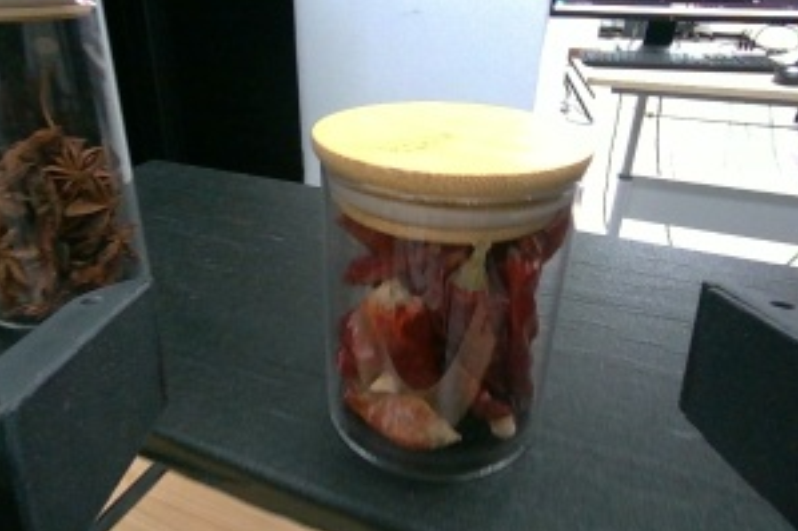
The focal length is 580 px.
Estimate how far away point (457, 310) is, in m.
0.133
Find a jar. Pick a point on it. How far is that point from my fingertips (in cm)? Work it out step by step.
Where the fingertips would meet: pixel (416, 304), depth: about 11.2 cm
Jar: pixel (452, 174), depth: about 12.0 cm
Ahead = object depth - fingertip depth = 12.0 - 11.2 = 0.8 cm
Right of the fingertips: about 0.8 cm
Down from the fingertips: about -2.6 cm
Total distance = sqrt(ahead^2 + right^2 + down^2) = sqrt(0.8^2 + 0.8^2 + (-2.6)^2) = 2.8 cm
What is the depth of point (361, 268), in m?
0.140
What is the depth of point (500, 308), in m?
0.135
